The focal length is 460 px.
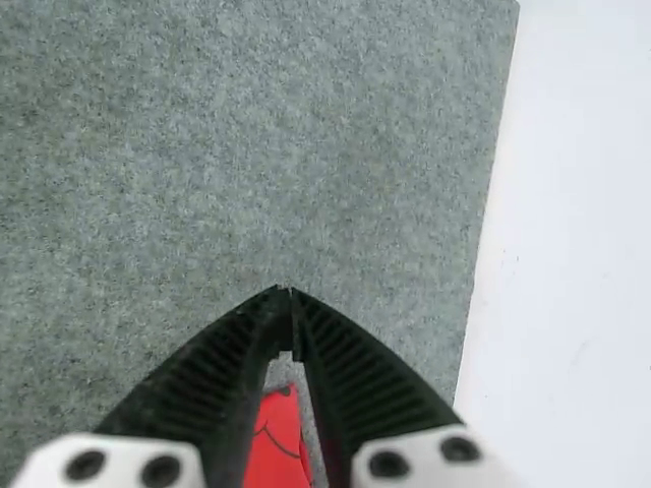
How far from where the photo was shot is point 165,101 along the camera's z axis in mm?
285

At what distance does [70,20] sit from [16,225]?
4.62 inches

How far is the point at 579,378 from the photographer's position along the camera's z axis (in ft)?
1.180

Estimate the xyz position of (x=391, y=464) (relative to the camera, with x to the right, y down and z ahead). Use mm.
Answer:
(12, 37, 76)

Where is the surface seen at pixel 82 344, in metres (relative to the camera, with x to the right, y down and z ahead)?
(-0.134, 0.061, 0.263)

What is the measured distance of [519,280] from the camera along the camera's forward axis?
0.406 m

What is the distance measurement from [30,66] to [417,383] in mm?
264

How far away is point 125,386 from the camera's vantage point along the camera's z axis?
0.275m

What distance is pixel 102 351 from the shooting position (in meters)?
0.268

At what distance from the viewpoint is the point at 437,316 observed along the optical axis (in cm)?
40.0

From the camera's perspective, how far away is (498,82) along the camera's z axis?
17.08 inches

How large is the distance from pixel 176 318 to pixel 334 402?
0.719 ft

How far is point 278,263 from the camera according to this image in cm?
32.3

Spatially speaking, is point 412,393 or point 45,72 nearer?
point 412,393

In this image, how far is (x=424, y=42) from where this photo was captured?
387mm

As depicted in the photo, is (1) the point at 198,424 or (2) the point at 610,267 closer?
(1) the point at 198,424

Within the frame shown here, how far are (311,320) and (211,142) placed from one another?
0.210m

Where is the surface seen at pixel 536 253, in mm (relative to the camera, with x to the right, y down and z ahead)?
(187, 14, 399)

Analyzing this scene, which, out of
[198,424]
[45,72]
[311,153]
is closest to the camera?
[198,424]

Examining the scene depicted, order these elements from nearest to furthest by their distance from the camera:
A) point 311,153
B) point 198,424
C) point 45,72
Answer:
point 198,424, point 45,72, point 311,153

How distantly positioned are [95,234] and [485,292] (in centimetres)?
33.4

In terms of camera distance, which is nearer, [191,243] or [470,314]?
[191,243]

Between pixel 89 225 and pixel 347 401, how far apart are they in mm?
224
